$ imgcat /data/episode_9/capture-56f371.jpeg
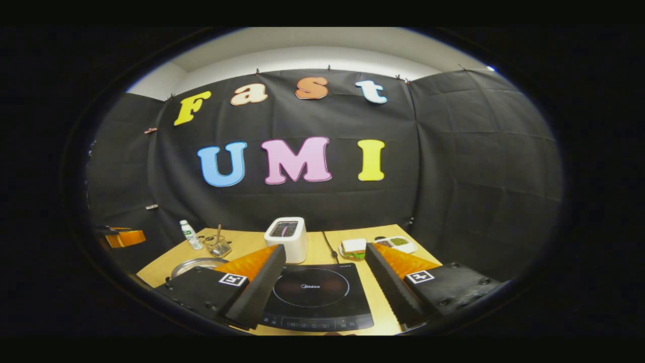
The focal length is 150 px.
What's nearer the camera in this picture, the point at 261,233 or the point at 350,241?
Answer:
point at 350,241
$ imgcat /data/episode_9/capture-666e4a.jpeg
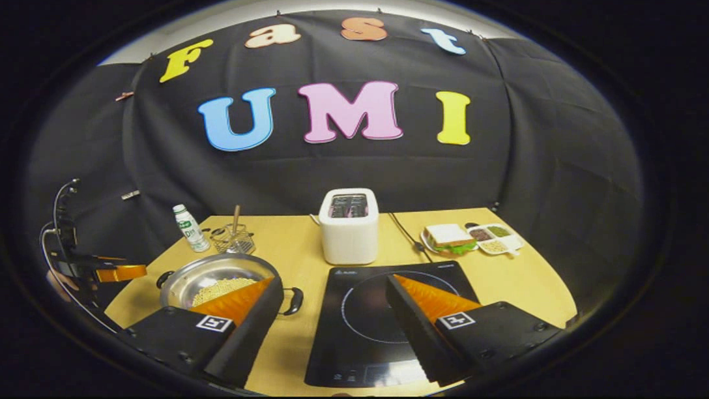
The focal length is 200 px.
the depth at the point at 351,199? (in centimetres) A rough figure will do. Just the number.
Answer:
52
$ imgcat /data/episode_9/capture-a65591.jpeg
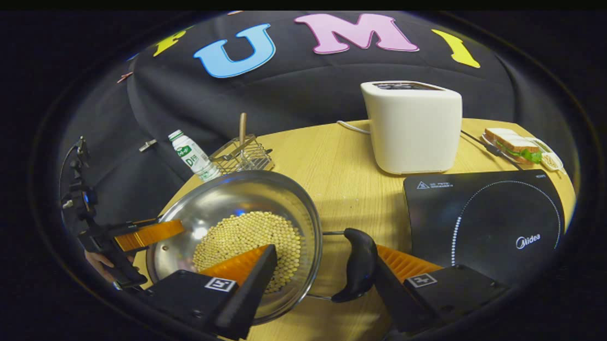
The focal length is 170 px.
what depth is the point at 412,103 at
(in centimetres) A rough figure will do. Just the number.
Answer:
14
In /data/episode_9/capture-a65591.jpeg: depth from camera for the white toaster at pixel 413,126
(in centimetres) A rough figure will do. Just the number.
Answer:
17
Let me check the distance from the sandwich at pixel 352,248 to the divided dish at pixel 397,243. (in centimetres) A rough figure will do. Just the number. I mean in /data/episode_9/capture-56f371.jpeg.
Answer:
21
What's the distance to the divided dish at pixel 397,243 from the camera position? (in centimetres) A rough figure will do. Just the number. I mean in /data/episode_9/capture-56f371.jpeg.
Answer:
56
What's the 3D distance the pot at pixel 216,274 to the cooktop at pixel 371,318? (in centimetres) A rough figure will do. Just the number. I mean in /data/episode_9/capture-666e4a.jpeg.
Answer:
36
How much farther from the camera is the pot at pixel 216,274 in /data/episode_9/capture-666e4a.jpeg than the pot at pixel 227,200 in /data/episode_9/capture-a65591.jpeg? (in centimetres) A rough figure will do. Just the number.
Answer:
10
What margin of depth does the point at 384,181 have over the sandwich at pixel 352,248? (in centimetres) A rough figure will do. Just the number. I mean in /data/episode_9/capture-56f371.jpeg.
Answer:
31
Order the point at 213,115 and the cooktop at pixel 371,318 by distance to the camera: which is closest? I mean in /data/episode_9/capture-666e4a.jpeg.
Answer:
cooktop at pixel 371,318
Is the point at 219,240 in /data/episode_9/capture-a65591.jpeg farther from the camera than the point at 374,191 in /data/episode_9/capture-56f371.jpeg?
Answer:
no
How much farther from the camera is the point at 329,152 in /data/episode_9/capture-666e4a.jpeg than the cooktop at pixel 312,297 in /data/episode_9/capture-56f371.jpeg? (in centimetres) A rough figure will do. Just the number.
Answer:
42
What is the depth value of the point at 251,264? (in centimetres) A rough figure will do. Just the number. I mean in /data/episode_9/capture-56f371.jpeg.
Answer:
10
